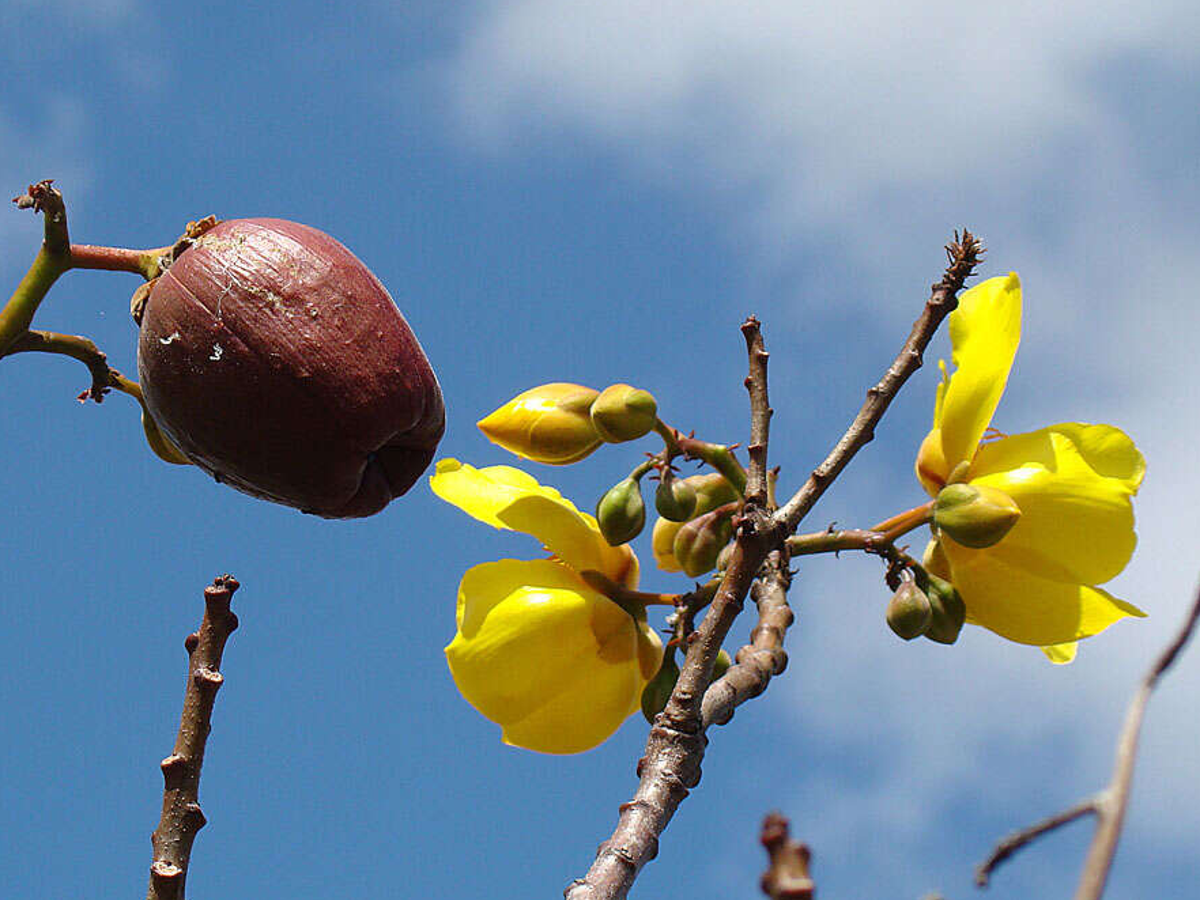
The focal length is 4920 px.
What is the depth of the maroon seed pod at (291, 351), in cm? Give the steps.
Edges: (138, 379), (439, 382)
True span ≈ 7.0 cm
Apparent span = √((439 - 138)² + (382 - 379)²) = 301 px
Depth = focal length · true span / apparent span = 4920 · 7.0 / 301 = 114.4 cm
